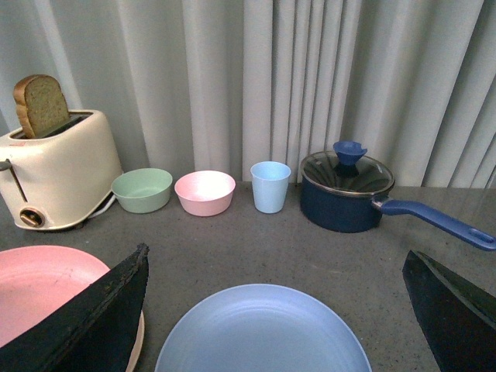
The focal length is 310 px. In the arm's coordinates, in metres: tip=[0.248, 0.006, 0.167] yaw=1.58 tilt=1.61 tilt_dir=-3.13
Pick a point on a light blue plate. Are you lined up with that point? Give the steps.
Light blue plate: pixel (263, 333)
Where the gripper would land if it went straight down: below the image
Error right in the image ≈ 0.004 m
Error up in the image ≈ 0.170 m
Image right, in the arm's axes = (cos(yaw), sin(yaw)) = (cos(1.58), sin(1.58)) = (-0.009, 1.000)
Image up, in the arm's axes = (-sin(yaw), cos(yaw)) = (-1.000, -0.009)
Move = error right × image right + error up × image up = 0.004 × (-0.009, 1.000) + 0.170 × (-1.000, -0.009) = (-0.170, 0.002) m
New position = tip + move = (0.248, 0.006) + (-0.170, 0.002) = (0.078, 0.008) m
Length of the move = √((-0.170)² + 0.002²) = 0.170 m
Lined up (within 0.02 m)? 0.170 ≥ 0.02, so no
